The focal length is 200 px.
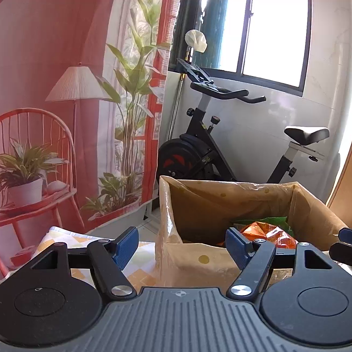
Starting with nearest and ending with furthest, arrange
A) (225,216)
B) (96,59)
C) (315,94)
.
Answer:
(225,216) < (96,59) < (315,94)

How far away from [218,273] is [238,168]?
130.6cm

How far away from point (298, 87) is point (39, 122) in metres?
1.374

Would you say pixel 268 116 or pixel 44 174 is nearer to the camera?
pixel 44 174

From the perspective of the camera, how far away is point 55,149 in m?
0.629

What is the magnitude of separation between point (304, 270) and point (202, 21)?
1883mm

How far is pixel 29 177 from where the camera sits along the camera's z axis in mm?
570

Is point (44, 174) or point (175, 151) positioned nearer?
point (44, 174)

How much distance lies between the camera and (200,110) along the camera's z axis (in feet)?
3.897

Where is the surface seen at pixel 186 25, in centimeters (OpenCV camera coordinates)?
(7.9, -124.7, 133.9)

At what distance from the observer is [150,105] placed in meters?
0.948

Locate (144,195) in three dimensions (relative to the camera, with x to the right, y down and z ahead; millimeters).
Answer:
(-179, 108, 1149)

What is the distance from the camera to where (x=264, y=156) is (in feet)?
4.166

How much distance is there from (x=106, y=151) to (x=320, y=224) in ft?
2.634

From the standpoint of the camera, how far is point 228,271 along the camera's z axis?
0.172m

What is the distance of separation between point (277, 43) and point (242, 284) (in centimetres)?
153.1

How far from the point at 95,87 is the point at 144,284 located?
67.5cm

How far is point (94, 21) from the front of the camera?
1.732 ft

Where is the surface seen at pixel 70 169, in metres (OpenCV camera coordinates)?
(-0.408, -0.027, 0.712)

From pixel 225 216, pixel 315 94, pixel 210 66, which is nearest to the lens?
pixel 225 216

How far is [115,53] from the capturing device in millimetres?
674

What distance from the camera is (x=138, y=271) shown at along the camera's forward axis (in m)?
0.412

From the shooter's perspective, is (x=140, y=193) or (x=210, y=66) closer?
(x=140, y=193)
